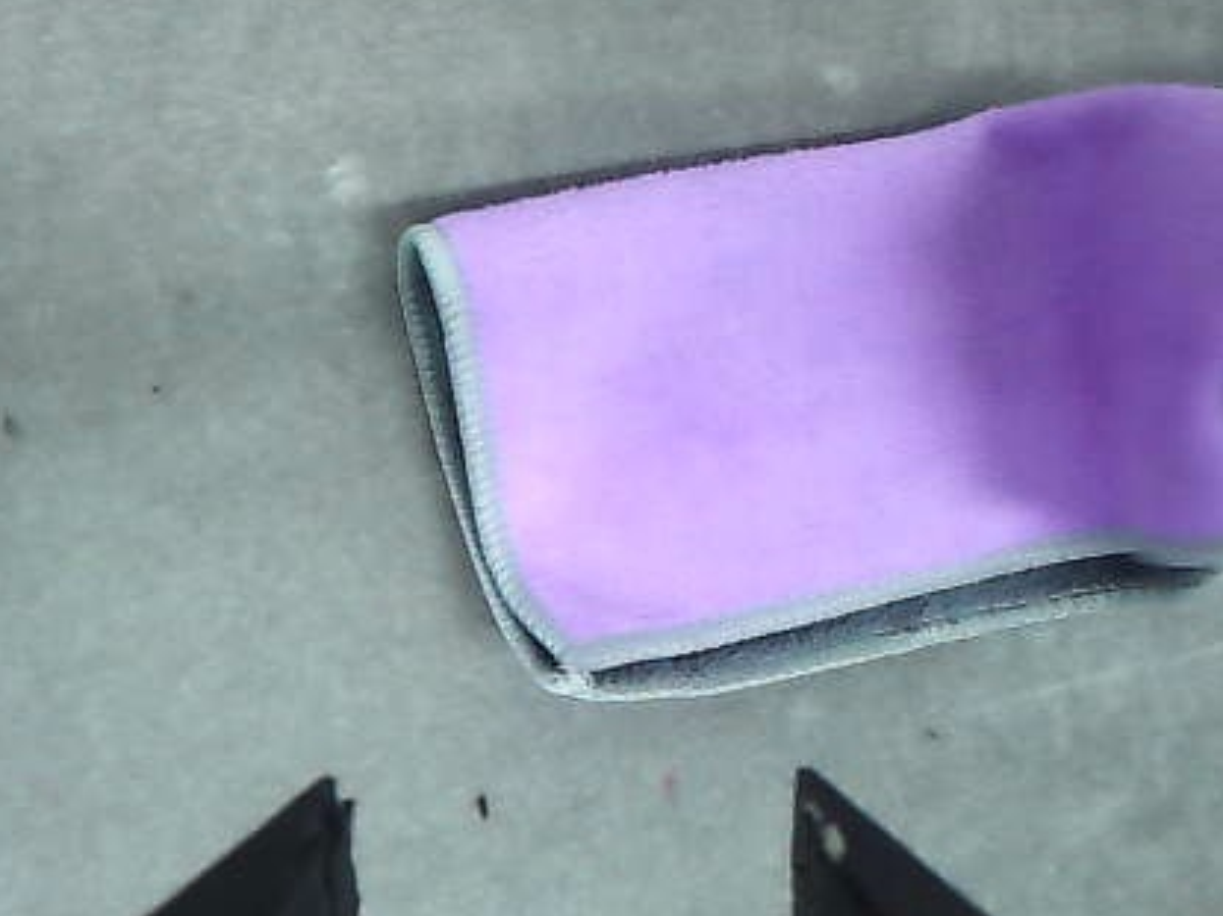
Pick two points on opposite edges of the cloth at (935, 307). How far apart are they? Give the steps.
Actual size ≈ 12.0 cm
Endpoints: (901, 136), (998, 621)
Size in pixels = sqrt((998 - 901)^2 + (621 - 136)^2) = 495 px
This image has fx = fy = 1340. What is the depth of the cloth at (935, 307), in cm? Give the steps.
Depth = focal length * actual size / size in pixels = 1340 * 12.0 / 495 = 32.5 cm
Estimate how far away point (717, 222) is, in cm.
29.9
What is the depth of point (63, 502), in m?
0.271
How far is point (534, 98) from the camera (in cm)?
30.7
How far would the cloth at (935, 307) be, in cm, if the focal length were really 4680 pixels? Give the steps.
Depth = focal length * actual size / size in pixels = 4680 * 12.0 / 495 = 113.5 cm
